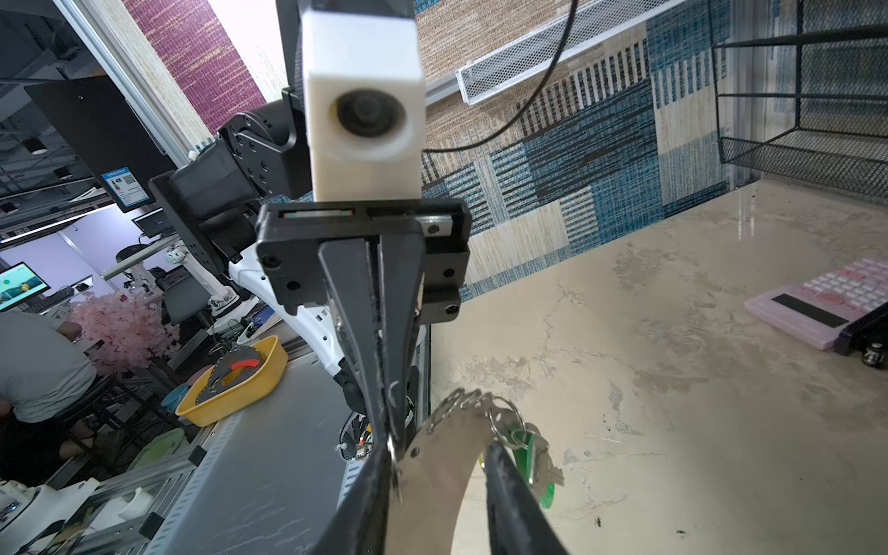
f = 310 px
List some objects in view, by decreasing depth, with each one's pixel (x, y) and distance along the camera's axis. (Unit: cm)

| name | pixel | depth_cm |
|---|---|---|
| yellow plastic basin | [264, 380] | 71.9 |
| black plastic part | [149, 527] | 54.0 |
| black plastic part | [268, 143] | 22.0 |
| black plastic part | [401, 257] | 13.3 |
| black plastic part | [290, 235] | 13.1 |
| black plastic part | [345, 264] | 12.8 |

